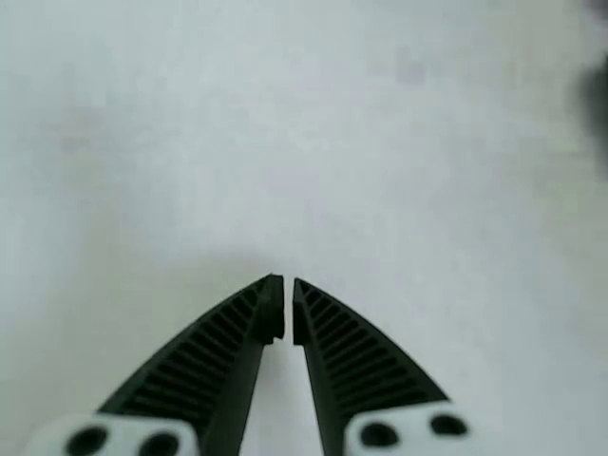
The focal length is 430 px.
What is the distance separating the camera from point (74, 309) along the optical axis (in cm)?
17.2

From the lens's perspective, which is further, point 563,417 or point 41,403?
point 41,403

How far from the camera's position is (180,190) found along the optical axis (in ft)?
0.558

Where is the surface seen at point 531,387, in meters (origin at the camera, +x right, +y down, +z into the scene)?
(0.075, 0.053, 0.143)

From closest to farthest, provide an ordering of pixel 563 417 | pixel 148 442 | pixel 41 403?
1. pixel 148 442
2. pixel 563 417
3. pixel 41 403

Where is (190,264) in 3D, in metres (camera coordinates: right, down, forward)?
(-0.044, 0.014, 0.166)

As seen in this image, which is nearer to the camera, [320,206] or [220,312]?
[220,312]

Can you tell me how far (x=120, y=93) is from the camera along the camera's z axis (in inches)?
7.12

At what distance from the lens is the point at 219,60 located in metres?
0.175

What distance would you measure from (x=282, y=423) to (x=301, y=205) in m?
0.079

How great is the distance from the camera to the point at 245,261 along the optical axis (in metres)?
0.162

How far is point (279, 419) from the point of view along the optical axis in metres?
0.154

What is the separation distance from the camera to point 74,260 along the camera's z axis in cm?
17.5

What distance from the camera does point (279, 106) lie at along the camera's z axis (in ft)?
0.554

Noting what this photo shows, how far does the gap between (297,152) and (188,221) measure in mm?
51

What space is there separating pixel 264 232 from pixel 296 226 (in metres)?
0.012

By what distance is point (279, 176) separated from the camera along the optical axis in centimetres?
16.5

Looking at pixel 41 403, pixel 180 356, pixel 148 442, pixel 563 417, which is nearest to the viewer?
pixel 148 442

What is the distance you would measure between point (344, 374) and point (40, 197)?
0.156m

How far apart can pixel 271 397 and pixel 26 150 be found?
147 millimetres

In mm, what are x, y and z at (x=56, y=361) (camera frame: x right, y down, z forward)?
(-99, 54, 171)

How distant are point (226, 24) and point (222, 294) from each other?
0.360ft

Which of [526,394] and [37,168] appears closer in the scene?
[526,394]
